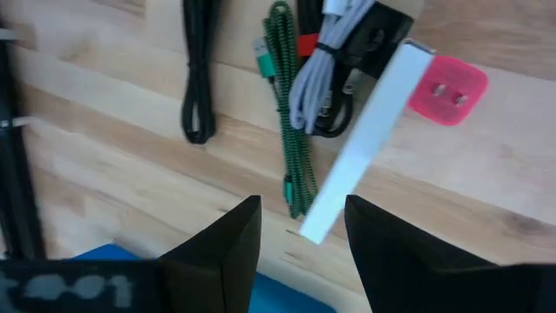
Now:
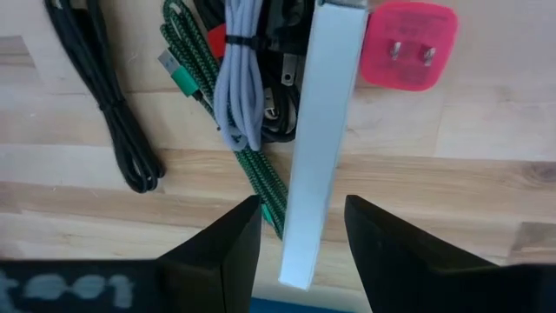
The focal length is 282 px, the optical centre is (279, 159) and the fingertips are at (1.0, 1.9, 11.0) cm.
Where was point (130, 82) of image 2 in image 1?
[218, 53]
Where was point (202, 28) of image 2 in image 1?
[297, 31]
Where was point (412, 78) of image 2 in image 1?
[442, 114]
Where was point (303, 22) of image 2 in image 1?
[377, 50]
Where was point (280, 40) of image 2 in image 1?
[361, 58]
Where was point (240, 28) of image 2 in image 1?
[330, 40]
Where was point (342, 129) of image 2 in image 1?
[385, 138]
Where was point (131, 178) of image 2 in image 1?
[187, 130]
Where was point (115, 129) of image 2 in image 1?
[192, 86]
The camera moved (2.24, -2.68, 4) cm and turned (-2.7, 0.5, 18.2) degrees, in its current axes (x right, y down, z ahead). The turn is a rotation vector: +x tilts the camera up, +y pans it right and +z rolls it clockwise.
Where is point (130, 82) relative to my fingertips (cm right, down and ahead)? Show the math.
In image 1: (218, 53)
Lens distortion: small
With the camera's turn undone = (218, 53) rotated by (2.7, -0.5, -18.2) degrees = (182, 63)
Parallax in x = 182 − 130 = 52 px
Pixels from centre = 182 − 279 = -97 px
Depth = (focal length × move right − pixels from centre × move ahead) / parallax = (282 × 2.24 − (-97) × 4) / 52 = (631.68 − (-388)) / 52 = 1019.68 / 52 = 19.6 cm
Right of the camera ≈ -10.5 cm
Down from the camera ≈ -5.4 cm
From the fingertips = (right, down, depth) − fingertips = (-10.5, -5.4, 19.6) − (1.0, 1.9, 11.0) = (-11.5, -7.3, 8.6) cm
Is that point where the fingertips would close? no
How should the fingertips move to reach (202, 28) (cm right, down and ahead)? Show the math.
In image 1: (297, 31)
Lens distortion: small
With the camera's turn undone = (297, 31) rotated by (2.7, -0.5, -18.2) degrees = (251, 16)
Parallax in x = 251 − 202 = 49 px
Pixels from centre = 251 − 279 = -28 px
Depth = (focal length × move right − pixels from centre × move ahead) / parallax = (282 × 2.24 − (-28) × 4) / 49 = (631.68 − (-112)) / 49 = 743.68 / 49 = 15.2 cm
Right of the camera = (x − centre x) × depth / focal length = (202 − 279) × 15.2 / 282 = -4.2 cm
Down from the camera = (y − centre y) × depth / focal length = (28 − 159) × 15.2 / 282 = -7.1 cm
From the fingertips = (right, down, depth) − fingertips = (-4.2, -7.1, 15.2) − (1.0, 1.9, 11.0) = (-5.2, -9.0, 4.2) cm
Is that point where the fingertips would close? no
